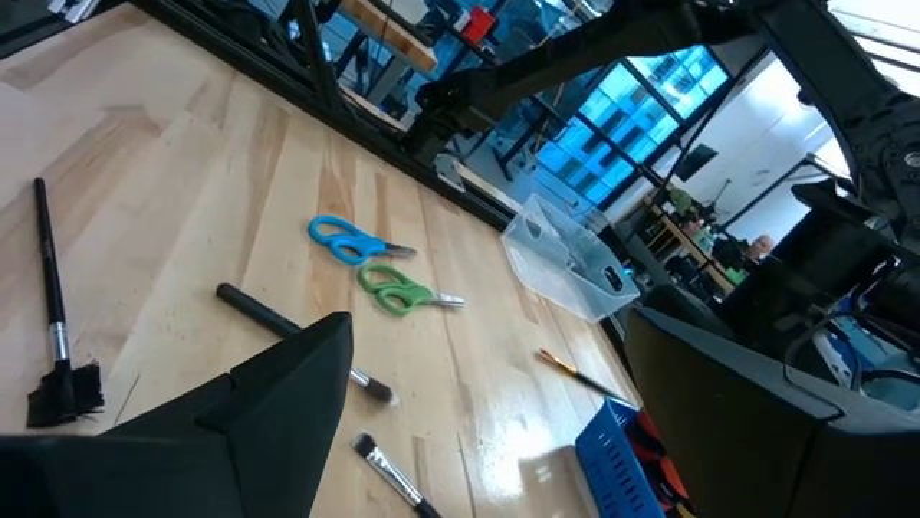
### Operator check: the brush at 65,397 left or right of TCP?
left

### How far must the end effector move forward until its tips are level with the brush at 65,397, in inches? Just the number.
2.6

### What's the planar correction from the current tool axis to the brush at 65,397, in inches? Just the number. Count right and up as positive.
-6.9, -2.7

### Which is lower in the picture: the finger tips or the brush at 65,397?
the brush at 65,397

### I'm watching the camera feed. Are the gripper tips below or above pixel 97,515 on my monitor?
above

